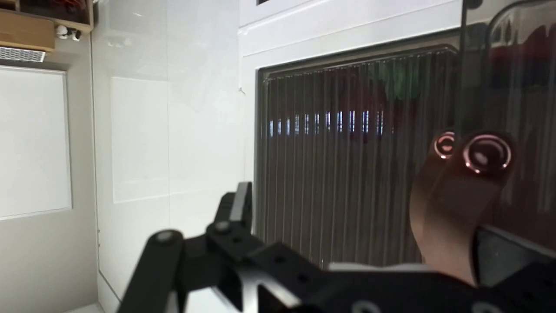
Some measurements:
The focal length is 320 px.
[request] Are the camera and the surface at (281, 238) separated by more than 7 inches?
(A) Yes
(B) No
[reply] (A) Yes
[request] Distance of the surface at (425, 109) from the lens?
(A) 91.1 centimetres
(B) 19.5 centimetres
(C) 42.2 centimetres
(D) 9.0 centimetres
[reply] (B) 19.5 centimetres
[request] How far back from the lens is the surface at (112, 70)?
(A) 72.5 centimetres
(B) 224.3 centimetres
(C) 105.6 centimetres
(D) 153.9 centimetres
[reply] (D) 153.9 centimetres
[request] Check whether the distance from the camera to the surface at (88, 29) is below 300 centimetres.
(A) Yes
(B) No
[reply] (A) Yes
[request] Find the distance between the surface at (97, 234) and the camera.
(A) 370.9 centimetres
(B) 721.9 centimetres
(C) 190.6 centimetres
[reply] (C) 190.6 centimetres
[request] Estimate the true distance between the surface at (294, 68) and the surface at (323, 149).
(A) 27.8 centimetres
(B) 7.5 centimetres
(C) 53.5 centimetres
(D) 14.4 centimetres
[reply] (B) 7.5 centimetres
